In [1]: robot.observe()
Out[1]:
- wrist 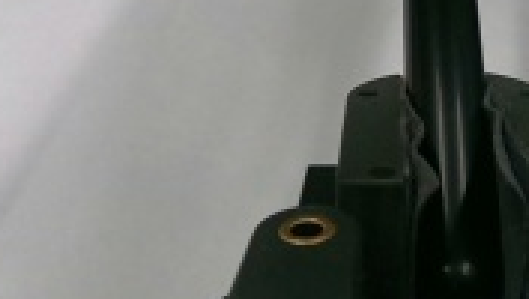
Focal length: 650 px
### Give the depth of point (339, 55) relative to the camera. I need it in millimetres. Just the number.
225

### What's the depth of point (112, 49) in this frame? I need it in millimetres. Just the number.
236

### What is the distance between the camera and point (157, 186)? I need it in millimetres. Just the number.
194

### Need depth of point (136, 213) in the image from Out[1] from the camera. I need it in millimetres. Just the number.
189

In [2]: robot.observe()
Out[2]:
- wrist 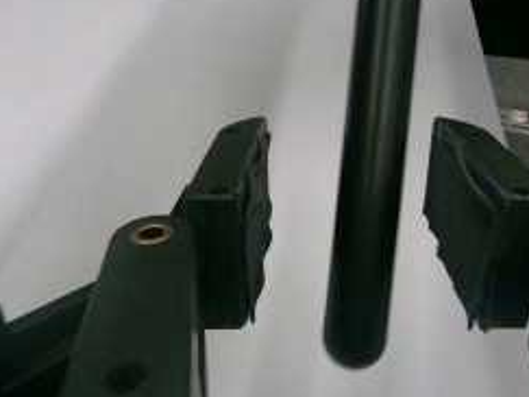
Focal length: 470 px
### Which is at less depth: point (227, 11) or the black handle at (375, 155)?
black handle at (375, 155)

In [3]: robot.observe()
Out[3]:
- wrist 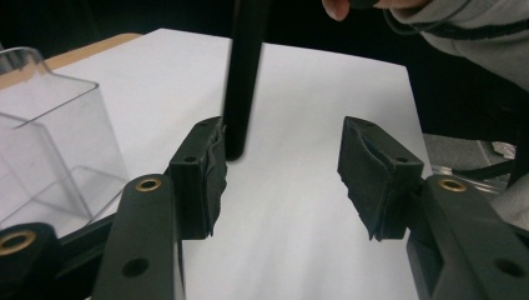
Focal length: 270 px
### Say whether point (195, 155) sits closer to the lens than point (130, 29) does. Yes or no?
yes

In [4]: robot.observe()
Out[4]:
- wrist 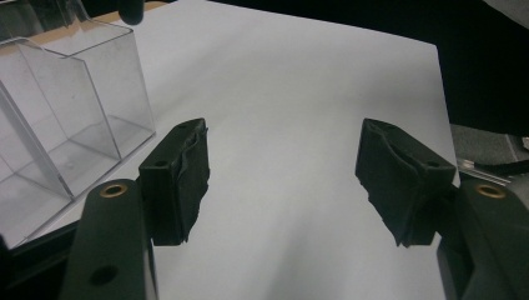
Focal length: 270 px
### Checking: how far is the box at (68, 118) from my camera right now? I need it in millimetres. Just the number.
154

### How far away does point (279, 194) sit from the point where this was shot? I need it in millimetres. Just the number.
195

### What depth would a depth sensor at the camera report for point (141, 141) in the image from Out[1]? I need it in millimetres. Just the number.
207

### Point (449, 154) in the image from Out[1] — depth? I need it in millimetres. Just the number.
91

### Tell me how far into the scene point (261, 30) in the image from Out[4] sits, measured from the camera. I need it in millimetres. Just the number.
465

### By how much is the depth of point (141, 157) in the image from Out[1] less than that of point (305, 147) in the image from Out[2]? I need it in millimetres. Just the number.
33

